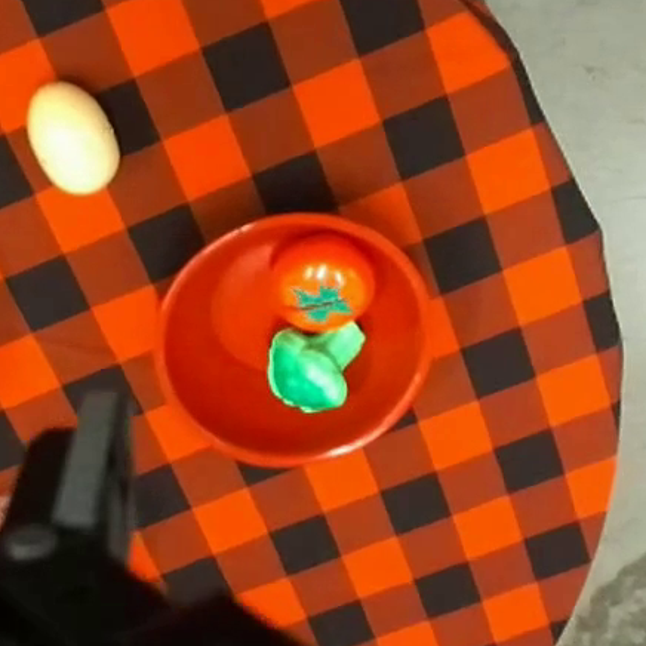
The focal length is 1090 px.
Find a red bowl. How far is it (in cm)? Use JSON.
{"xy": [221, 406], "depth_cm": 65.6}
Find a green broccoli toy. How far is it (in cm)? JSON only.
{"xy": [307, 371], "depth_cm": 63.6}
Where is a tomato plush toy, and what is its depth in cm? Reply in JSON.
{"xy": [325, 280], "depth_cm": 62.8}
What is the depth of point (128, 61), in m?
0.605
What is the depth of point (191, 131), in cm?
62.3
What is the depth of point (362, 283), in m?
0.628
